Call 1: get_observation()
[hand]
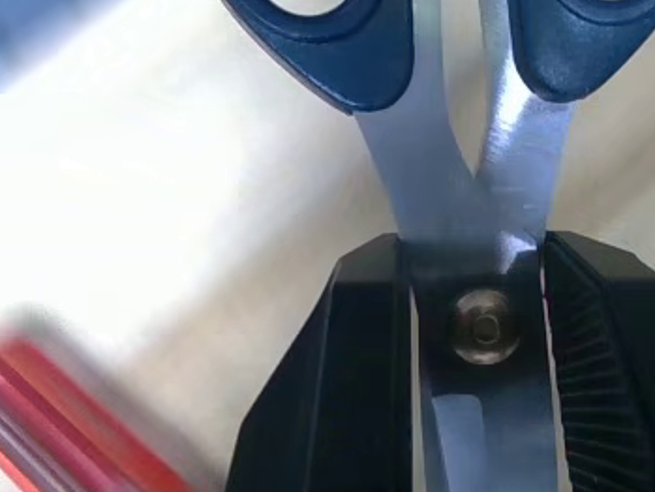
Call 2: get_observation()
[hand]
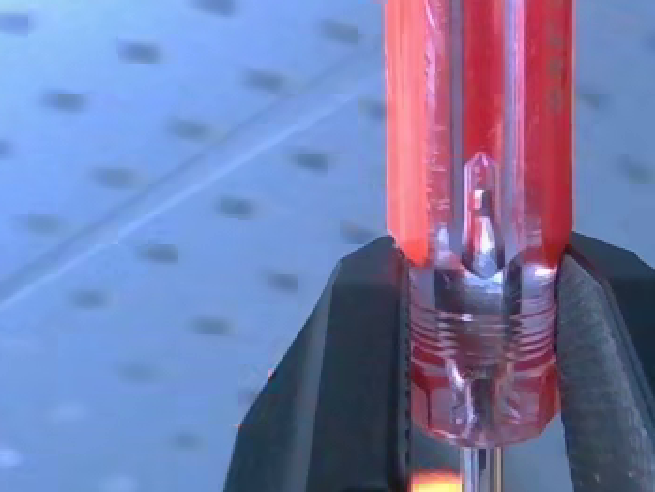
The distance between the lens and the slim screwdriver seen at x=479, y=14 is 8.4 centimeters.
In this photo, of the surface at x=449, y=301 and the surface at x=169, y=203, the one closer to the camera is the surface at x=449, y=301.
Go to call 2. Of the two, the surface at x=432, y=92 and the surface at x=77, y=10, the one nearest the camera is the surface at x=432, y=92.
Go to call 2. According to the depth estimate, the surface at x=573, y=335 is 8.6 centimeters from the camera.
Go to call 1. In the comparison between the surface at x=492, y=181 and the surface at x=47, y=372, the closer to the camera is the surface at x=492, y=181.
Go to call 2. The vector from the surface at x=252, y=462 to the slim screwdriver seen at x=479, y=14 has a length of 5.5 centimeters.
